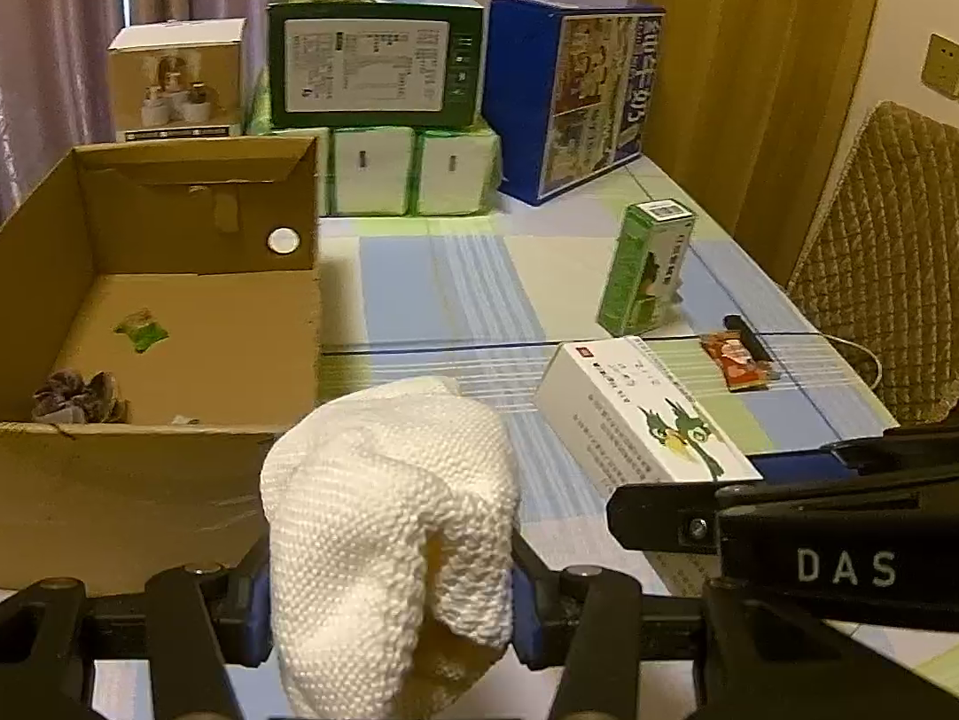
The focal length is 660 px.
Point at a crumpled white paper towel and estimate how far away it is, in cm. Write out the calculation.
Pixel: (388, 518)
Opposite edges: (269, 562), (510, 542)
Apparent size = √((510 − 269)² + (562 − 542)²) = 242 px
Physical size ≈ 4.4 cm
Distance = focal length × physical size / apparent size = 660 × 4.4 / 242 = 12.0 cm
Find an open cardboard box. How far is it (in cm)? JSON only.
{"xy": [78, 474], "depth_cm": 25.9}
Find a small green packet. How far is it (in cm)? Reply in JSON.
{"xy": [140, 330], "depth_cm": 49.4}
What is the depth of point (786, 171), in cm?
100.2
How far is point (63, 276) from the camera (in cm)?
48.2
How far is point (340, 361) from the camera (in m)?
0.502
